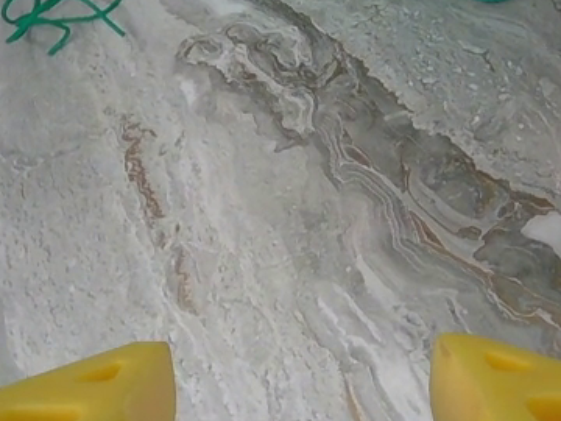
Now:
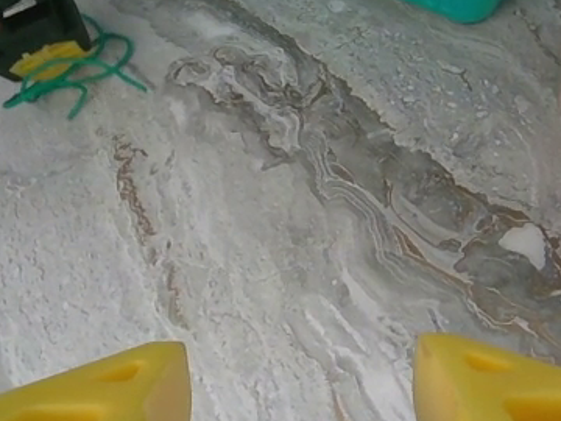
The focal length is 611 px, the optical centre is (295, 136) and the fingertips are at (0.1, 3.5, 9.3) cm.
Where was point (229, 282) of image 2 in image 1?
[240, 267]
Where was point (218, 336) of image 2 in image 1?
[228, 322]
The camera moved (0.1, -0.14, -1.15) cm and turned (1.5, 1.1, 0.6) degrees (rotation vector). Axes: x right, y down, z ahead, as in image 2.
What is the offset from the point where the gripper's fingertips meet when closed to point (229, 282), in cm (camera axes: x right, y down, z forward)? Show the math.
Same point in image 1: (240, 267)
Lens distortion: small
With the camera's turn undone = (240, 267) rotated by (-1.5, -1.1, -0.6) degrees = (229, 285)
Parallax in y = 285 - 282 = 3 px, too small to triangulate
Depth ~ 29.6 cm
Right of the camera = (x - centre x) * depth / focal length = (229 - 295) * 29.6 / 611 = -3.2 cm
Down from the camera = (y - centre y) * depth / focal length = (282 - 136) * 29.6 / 611 = 7.1 cm
From the fingertips = (right, down, depth) - fingertips = (-3.2, 7.1, 29.6) - (0.1, 3.5, 9.3) = (-3.3, 3.6, 20.3) cm
Between the fingers? no
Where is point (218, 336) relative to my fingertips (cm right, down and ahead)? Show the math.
Same point in image 1: (228, 322)
Lens distortion: small
With the camera's turn undone = (228, 322) rotated by (-1.5, -1.1, -0.6) degrees = (218, 341)
Parallax in y = 341 - 336 = 5 px, too small to triangulate
Depth ~ 28.3 cm
Right of the camera = (x - centre x) * depth / focal length = (218 - 295) * 28.3 / 611 = -3.6 cm
Down from the camera = (y - centre y) * depth / focal length = (336 - 136) * 28.3 / 611 = 9.3 cm
From the fingertips = (right, down, depth) - fingertips = (-3.6, 9.3, 28.3) - (0.1, 3.5, 9.3) = (-3.7, 5.8, 19.0) cm
Between the fingers? no
